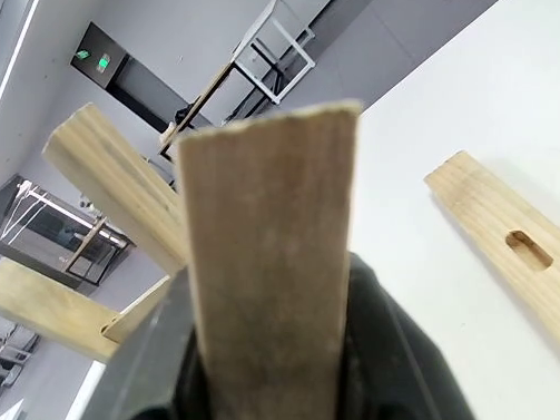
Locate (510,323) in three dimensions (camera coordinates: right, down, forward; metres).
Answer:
(0.130, 0.064, 0.186)

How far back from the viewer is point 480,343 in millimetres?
192

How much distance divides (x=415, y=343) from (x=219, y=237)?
4.0 centimetres

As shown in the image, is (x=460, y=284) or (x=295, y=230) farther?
(x=460, y=284)

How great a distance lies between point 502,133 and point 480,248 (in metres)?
0.102

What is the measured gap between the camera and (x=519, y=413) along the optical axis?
161 mm

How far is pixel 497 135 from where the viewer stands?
0.268 m

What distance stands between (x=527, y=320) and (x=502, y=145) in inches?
5.44

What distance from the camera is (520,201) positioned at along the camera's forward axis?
210 mm

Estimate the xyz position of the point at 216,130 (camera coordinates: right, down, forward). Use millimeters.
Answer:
(-9, -12, 51)

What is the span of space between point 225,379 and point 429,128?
34.1 cm

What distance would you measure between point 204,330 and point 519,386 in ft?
0.613

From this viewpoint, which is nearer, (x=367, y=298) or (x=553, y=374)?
(x=367, y=298)

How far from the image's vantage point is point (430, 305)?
0.756ft

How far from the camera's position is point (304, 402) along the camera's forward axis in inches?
2.43

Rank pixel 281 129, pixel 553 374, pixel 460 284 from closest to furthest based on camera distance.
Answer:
1. pixel 281 129
2. pixel 553 374
3. pixel 460 284

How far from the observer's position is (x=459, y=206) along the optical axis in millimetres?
240

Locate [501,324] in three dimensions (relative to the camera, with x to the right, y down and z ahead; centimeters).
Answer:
(12.6, 6.5, 18.9)

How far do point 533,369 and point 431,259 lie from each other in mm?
96

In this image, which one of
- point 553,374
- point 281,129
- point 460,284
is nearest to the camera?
point 281,129

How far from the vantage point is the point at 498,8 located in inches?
14.48

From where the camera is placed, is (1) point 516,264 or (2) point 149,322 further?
(1) point 516,264

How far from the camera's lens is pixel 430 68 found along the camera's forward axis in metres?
0.402
